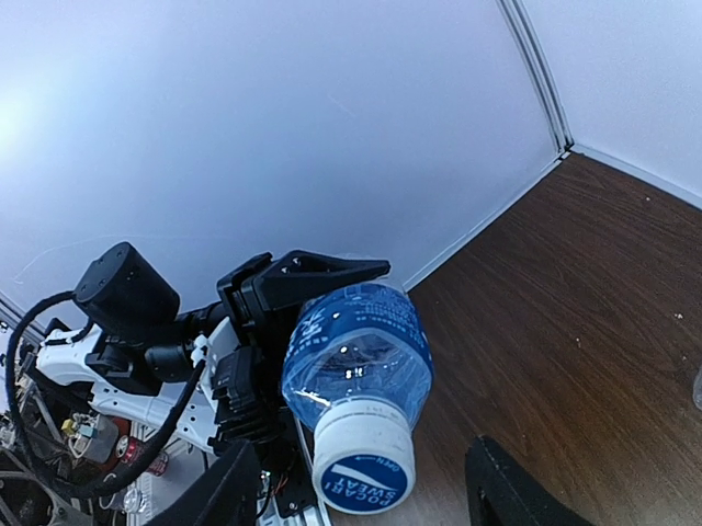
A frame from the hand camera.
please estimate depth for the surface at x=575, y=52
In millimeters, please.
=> 465 millimeters
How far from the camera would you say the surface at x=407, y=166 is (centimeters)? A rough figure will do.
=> 60 centimeters
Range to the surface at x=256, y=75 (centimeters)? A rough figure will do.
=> 45 centimeters
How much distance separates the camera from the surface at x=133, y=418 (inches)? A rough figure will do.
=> 16 inches
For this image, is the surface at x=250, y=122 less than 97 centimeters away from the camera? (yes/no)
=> Yes
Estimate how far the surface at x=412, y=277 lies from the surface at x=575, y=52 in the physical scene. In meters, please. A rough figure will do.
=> 0.51 meters
